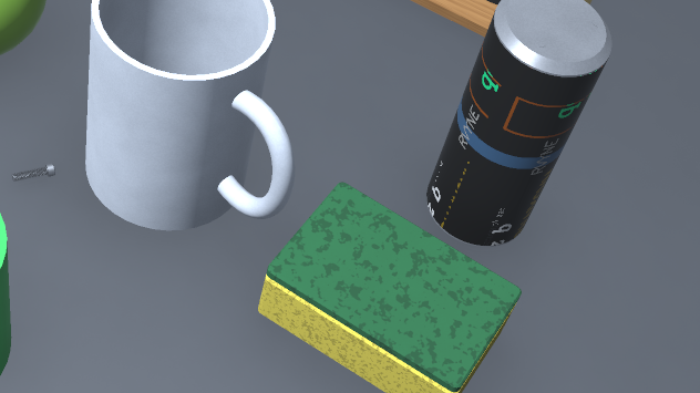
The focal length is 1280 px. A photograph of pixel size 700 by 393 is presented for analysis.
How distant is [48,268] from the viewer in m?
0.584

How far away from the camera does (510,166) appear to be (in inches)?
22.97

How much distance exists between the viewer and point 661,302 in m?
0.638

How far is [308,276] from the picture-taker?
1.847 feet

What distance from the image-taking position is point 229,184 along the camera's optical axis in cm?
59.4

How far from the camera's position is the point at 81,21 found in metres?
0.680

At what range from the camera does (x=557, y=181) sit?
2.214 ft

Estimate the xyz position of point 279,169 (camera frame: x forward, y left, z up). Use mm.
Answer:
(551, 30, 11)

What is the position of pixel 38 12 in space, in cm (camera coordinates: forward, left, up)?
(63.1, 15.3, 9.0)

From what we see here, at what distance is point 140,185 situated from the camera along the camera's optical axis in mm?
584

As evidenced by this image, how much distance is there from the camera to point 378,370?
566 mm
